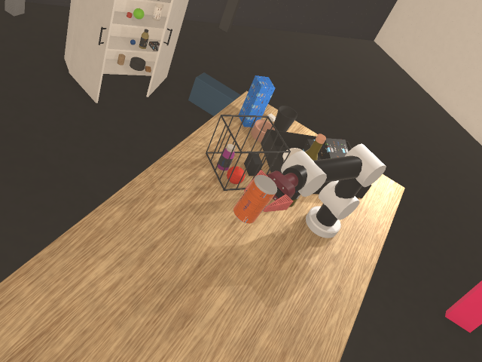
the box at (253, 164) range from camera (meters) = 1.73
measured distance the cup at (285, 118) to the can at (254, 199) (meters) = 0.84
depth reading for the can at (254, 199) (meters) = 1.18
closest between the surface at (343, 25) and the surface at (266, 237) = surface at (266, 237)
